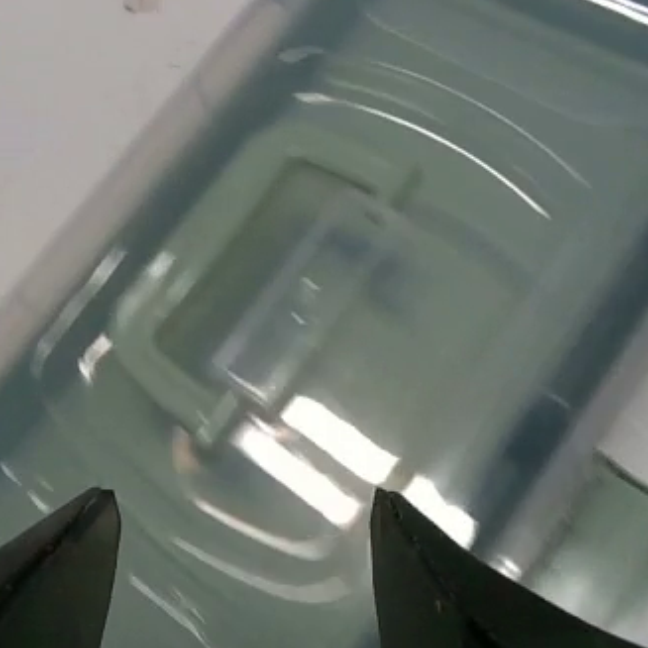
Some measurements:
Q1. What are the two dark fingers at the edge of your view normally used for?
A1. Gripping and picking things up

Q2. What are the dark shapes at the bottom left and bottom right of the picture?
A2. They look like the two fingers of your gripper.

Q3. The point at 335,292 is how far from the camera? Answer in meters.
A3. ~0.265 meters

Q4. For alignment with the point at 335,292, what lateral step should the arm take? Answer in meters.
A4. 0.026 meters right

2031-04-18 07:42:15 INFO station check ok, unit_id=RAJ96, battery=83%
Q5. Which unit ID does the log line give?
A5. RAJ96

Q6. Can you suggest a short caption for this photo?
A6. Gripper above shiny, see-through plastic

